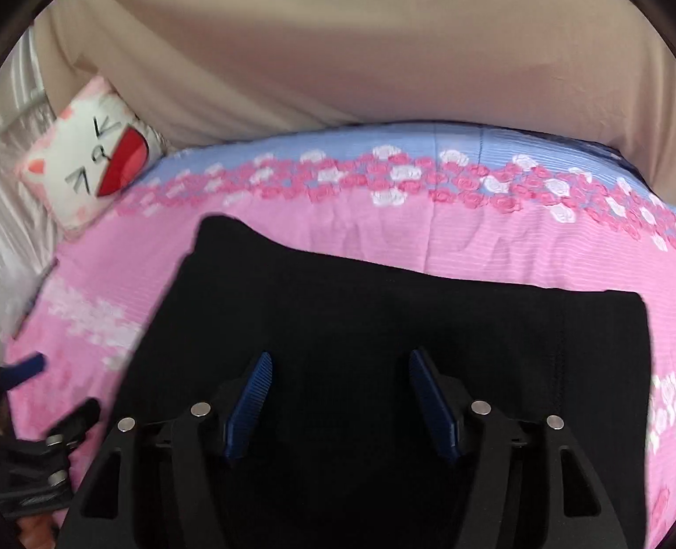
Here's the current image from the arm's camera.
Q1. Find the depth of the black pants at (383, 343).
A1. Approx. 5 in

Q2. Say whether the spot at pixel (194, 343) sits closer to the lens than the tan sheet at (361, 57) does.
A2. Yes

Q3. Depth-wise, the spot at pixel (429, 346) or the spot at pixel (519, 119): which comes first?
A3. The spot at pixel (429, 346)

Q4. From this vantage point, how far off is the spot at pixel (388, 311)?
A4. Approx. 6 in

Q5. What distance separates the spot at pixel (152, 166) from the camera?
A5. Approx. 22 in

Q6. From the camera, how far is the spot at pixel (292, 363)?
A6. Approx. 5 in

